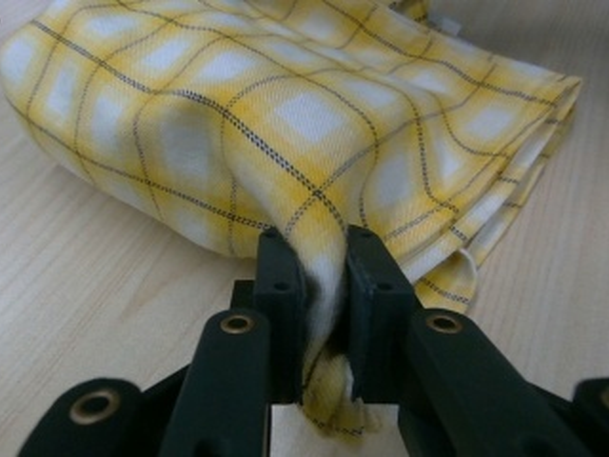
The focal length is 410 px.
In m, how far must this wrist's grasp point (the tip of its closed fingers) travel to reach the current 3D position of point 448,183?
0.05

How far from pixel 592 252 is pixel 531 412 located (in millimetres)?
111

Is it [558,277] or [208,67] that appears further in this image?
[558,277]

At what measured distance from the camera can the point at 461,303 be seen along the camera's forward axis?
115 mm

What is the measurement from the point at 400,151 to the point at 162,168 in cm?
6.3

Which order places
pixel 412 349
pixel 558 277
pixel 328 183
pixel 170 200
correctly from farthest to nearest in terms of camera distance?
pixel 558 277
pixel 170 200
pixel 328 183
pixel 412 349

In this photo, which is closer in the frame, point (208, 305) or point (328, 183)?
point (328, 183)

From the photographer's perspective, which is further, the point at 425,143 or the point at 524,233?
the point at 524,233

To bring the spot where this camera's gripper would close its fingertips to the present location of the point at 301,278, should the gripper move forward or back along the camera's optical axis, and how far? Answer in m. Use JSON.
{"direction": "back", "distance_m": 0.029}

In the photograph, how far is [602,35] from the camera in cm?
20.4

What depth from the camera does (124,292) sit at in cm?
14.3

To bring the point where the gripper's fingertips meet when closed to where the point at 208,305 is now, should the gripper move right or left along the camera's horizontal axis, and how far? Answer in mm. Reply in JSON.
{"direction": "left", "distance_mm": 36}

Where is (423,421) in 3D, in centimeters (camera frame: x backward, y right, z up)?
(-6.8, 1.9, -3.1)

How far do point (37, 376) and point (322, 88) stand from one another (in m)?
0.12

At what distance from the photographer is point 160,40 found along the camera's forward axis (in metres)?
0.12

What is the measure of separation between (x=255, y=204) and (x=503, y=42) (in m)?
0.18

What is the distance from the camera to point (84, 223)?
16.3cm

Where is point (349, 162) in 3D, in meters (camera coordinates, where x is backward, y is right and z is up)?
(-0.095, 0.010, 0.015)

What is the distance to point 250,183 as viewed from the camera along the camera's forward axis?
9.3cm

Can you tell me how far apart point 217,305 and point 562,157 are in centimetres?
14.1

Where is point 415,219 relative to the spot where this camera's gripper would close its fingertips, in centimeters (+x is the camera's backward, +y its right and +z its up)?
(-0.3, 2.8, 1.0)

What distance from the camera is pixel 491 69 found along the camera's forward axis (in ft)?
0.53

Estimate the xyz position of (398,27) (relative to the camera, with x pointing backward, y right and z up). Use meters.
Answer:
(-0.169, 0.038, 0.081)

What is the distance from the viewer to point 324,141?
9.2 centimetres

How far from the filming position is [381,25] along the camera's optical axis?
169 mm

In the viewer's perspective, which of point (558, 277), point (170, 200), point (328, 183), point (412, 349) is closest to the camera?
point (412, 349)
